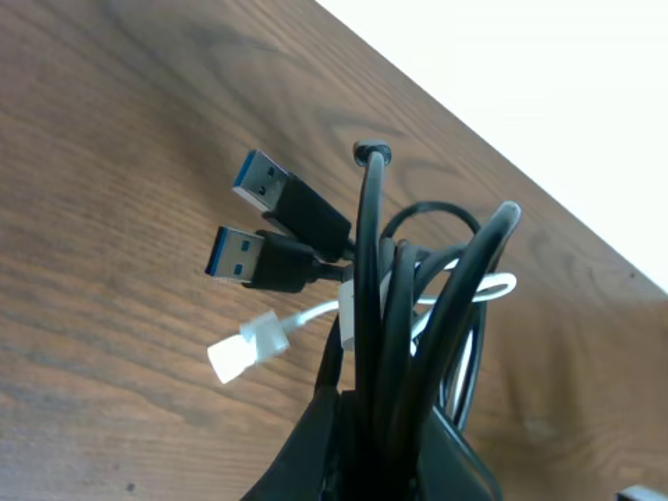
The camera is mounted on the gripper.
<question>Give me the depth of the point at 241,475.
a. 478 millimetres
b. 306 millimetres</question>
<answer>b. 306 millimetres</answer>
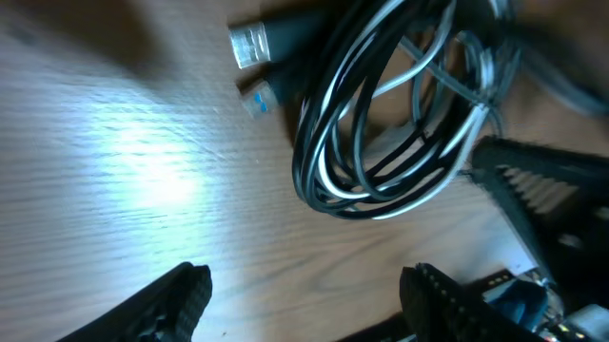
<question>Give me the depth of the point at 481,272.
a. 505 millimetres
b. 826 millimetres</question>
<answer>a. 505 millimetres</answer>
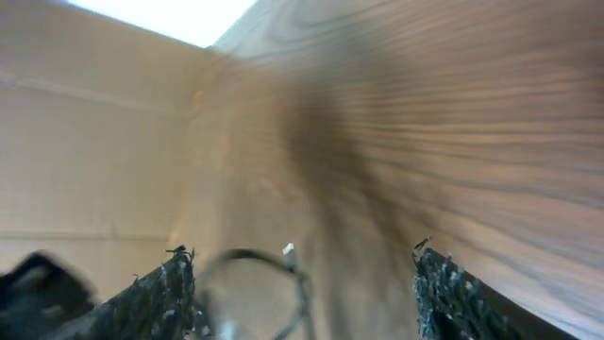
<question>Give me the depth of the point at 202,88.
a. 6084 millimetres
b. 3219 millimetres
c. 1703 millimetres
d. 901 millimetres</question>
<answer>d. 901 millimetres</answer>
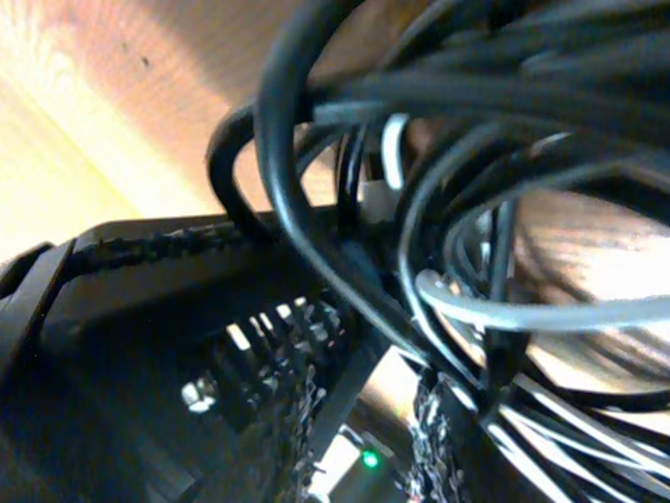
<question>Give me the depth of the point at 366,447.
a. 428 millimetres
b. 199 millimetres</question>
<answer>a. 428 millimetres</answer>
